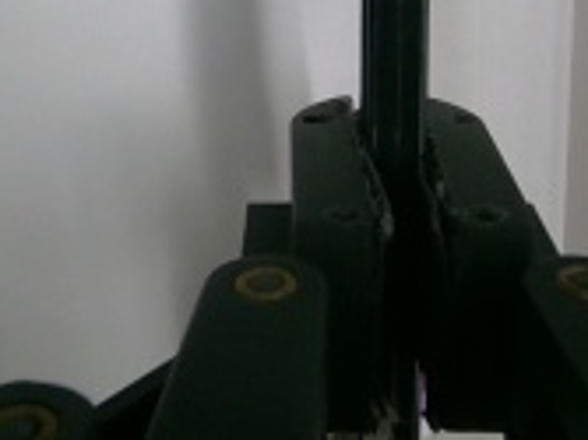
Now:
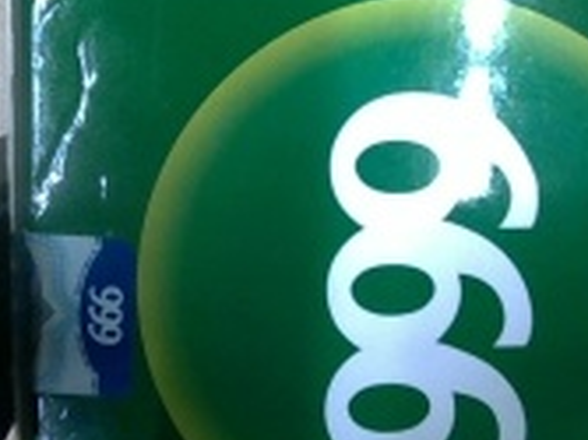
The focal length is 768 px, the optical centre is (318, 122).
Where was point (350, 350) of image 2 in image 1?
out of view
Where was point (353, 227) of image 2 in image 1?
out of view
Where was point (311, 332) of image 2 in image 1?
out of view
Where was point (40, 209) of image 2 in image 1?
out of view
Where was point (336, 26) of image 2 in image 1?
out of view
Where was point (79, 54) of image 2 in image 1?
out of view
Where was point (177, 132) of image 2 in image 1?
out of view
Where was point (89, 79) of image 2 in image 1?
out of view
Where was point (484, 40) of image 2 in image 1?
out of view
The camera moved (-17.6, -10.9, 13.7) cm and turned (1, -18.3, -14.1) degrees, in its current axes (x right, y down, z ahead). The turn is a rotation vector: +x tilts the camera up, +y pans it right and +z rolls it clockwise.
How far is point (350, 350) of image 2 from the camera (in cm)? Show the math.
Match in image 1: out of view, so can't triangulate
Depth by eye ≈ 6.3 cm
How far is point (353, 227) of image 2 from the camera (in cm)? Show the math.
Match in image 1: out of view, so can't triangulate
Depth by eye ≈ 6.2 cm
